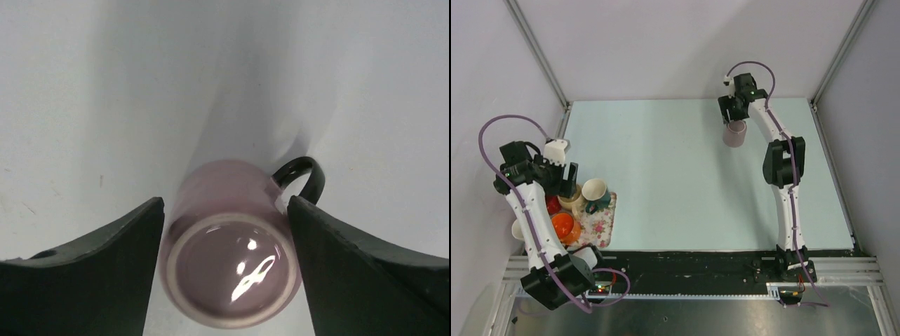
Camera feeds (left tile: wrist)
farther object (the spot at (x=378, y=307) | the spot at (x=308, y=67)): The spot at (x=308, y=67)
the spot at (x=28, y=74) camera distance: 0.201 metres
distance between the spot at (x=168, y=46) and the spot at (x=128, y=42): 0.029 metres
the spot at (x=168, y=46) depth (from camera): 0.199 metres
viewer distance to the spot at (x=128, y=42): 0.198 metres
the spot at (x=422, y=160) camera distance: 0.227 metres
